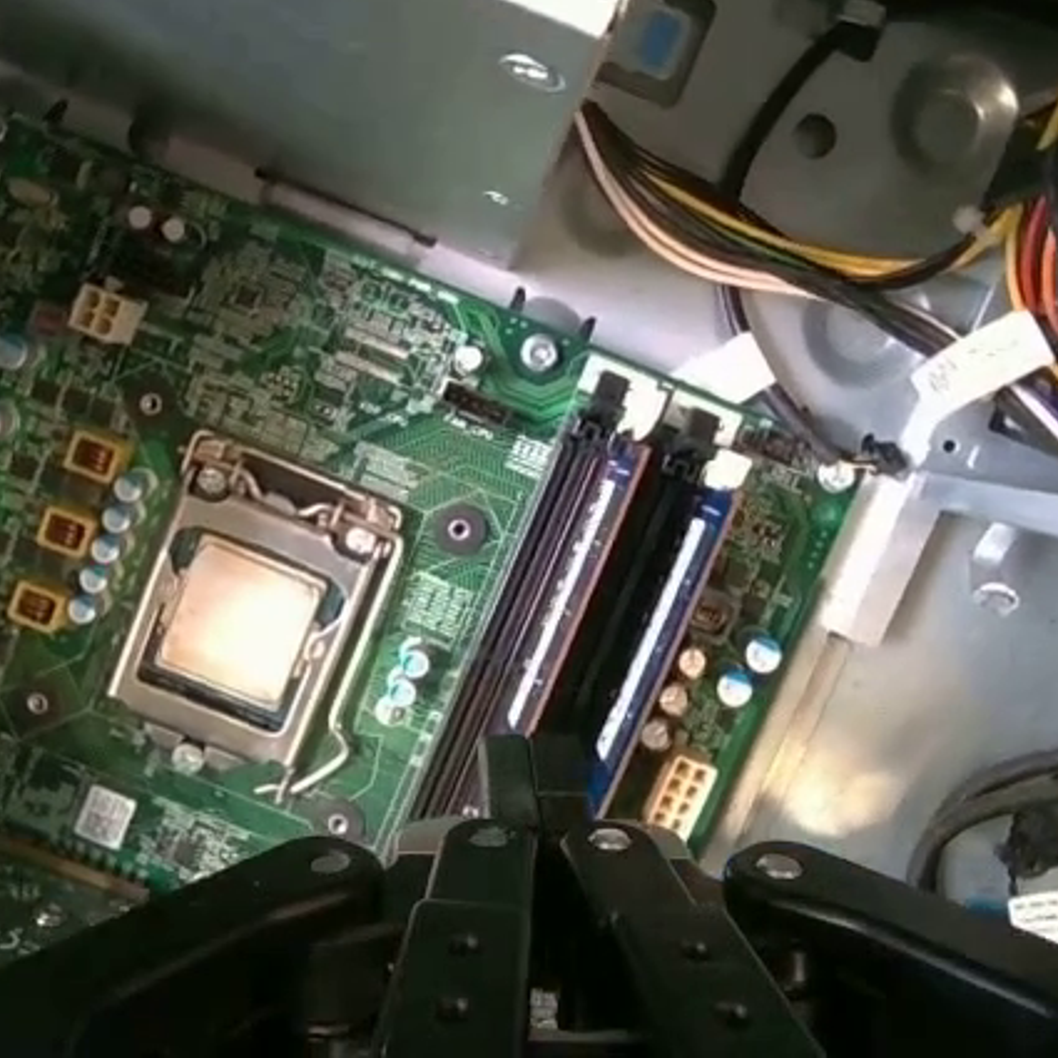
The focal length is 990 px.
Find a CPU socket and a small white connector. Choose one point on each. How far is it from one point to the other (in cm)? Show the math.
CPU socket: at (267, 586), depth ≈ 22.0 cm
Small white connector: at (108, 317), depth ≈ 21.1 cm
Gap in the image plane ≈ 6.7 cm
Depth gap = 22.0 − 21.1 = 0.9 cm
Total distance = √(gap in the image plane² + depth gap²) = √(6.7² + 0.9²) = 6.8 cm
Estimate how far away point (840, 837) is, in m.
0.25
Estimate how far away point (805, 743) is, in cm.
24.4
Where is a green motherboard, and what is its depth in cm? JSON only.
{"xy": [85, 379], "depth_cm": 22.1}
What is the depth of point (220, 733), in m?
0.22
